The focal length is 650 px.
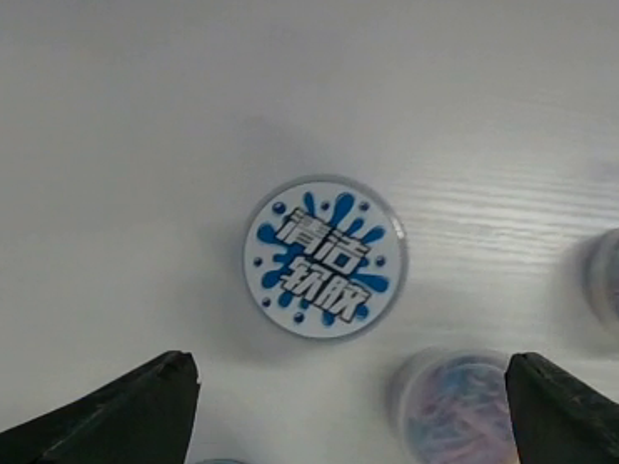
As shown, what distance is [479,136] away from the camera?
0.323m

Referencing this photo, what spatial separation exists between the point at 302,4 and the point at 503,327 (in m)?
0.187

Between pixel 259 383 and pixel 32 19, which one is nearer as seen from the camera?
pixel 259 383

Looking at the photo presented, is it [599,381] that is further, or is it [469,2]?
[469,2]

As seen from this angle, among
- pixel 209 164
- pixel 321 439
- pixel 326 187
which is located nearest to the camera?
pixel 326 187

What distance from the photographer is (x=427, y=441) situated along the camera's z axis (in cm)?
25.2

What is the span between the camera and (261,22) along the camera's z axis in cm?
33.2

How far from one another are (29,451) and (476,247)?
255 mm

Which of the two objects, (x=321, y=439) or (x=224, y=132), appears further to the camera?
(x=224, y=132)

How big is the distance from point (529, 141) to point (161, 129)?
18.0 cm

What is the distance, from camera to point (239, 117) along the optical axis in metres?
0.325

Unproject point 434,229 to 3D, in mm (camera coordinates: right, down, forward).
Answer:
(61, -1, 316)

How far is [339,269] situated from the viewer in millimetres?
243

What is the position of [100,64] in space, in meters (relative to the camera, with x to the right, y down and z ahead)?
(-0.098, -0.079, 0.329)

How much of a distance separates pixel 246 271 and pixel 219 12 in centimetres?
15.2

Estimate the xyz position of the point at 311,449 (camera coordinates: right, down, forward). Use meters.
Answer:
(0.001, 0.102, 0.301)

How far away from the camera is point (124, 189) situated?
0.320 meters

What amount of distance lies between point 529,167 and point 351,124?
0.299 feet

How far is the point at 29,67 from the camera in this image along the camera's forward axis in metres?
0.329

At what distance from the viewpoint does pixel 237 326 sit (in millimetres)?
310

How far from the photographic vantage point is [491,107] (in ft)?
1.065

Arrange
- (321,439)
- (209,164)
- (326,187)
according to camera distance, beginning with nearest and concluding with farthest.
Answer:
1. (326,187)
2. (321,439)
3. (209,164)

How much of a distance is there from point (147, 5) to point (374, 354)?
0.657 ft
